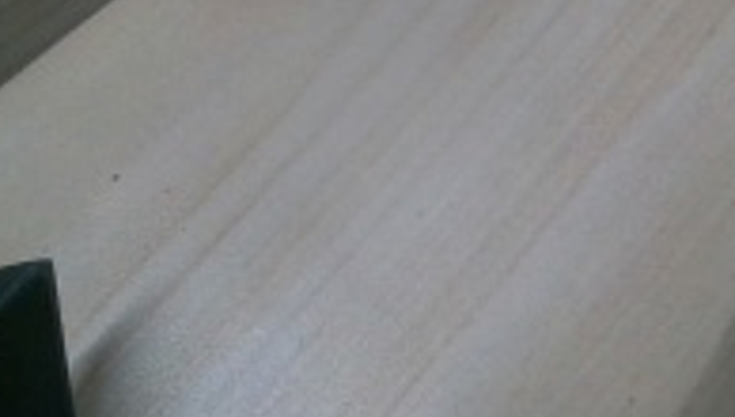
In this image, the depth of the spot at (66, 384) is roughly 9.5 cm.
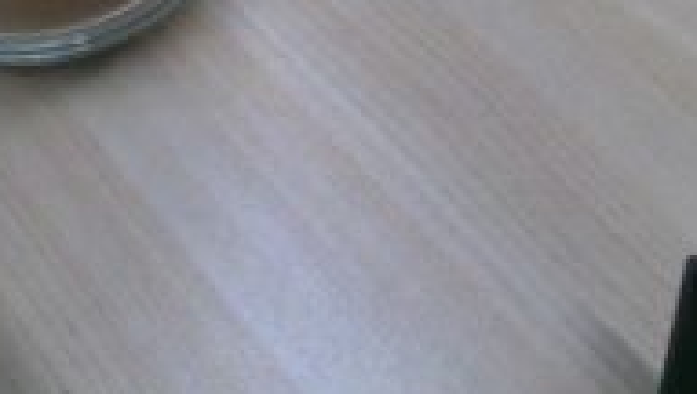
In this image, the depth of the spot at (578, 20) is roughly 18.3 cm.
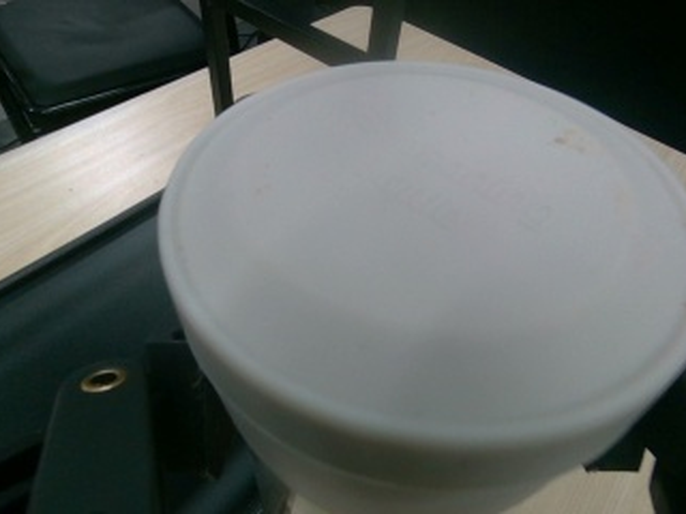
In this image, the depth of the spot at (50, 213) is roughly 30.1 cm.
